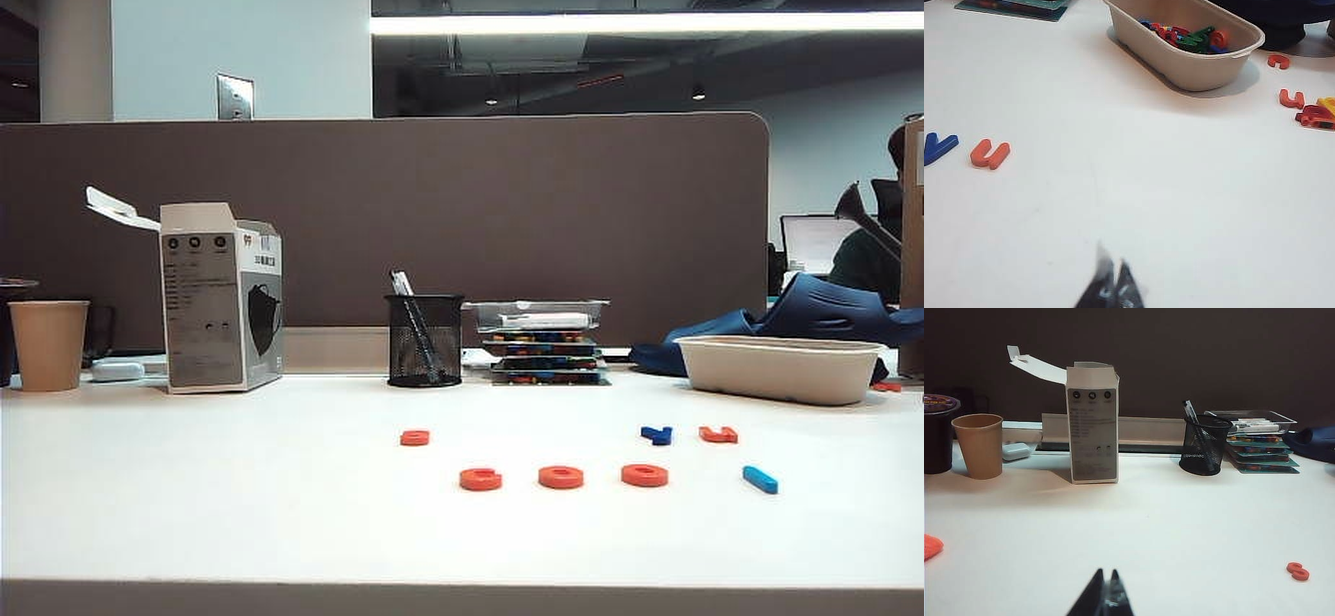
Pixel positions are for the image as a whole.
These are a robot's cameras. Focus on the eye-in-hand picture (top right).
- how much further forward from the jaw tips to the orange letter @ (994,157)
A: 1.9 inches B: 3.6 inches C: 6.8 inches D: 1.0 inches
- C
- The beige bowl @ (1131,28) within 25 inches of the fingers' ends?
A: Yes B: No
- A
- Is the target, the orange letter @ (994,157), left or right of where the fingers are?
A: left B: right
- A
